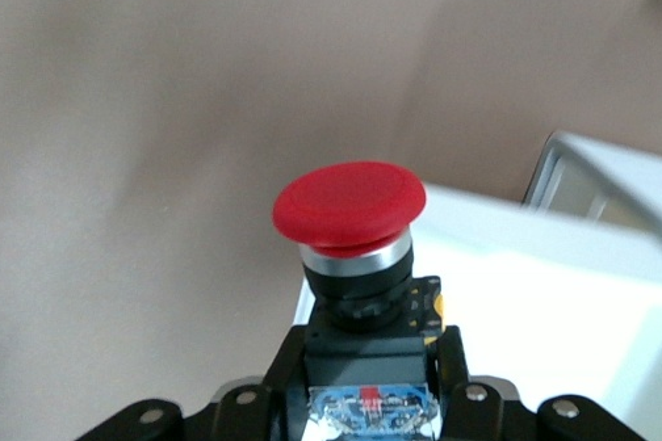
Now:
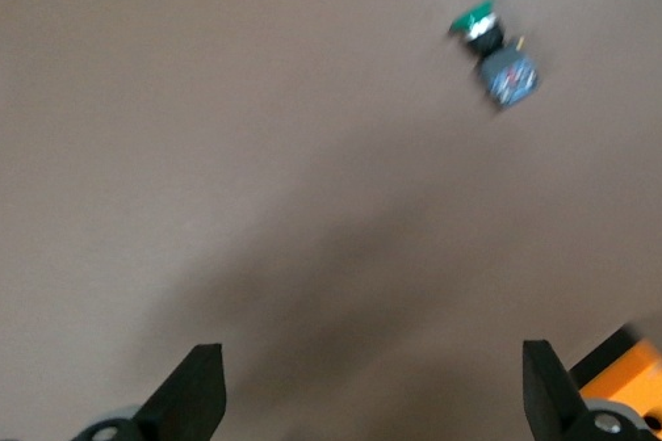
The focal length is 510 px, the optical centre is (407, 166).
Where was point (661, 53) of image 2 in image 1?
out of view
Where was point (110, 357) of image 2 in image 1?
[58, 138]
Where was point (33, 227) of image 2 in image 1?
out of view
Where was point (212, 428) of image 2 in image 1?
on the gripper
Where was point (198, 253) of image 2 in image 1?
out of view
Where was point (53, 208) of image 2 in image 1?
out of view
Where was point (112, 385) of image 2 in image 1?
[78, 176]
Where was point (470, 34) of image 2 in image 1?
out of view
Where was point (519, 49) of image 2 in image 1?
out of view
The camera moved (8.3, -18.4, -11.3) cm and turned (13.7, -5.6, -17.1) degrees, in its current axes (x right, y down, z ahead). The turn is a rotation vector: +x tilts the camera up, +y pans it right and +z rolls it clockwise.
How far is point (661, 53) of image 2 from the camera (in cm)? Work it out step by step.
In image 1: out of view, so can't triangulate
Depth ≈ 40.8 cm
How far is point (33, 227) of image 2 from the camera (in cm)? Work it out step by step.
In image 1: out of view, so can't triangulate
Depth ≈ 46.4 cm
